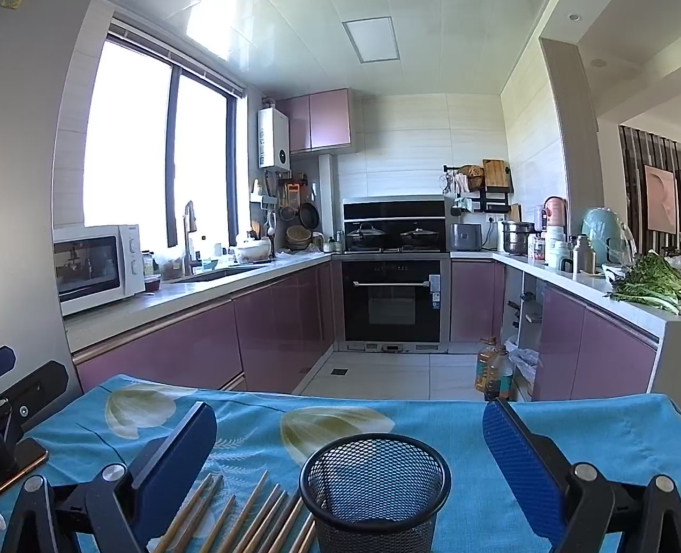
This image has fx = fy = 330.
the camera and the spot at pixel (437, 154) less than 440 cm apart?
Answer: Yes
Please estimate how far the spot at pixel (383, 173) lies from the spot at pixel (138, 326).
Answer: About 2561 mm, straight-line.
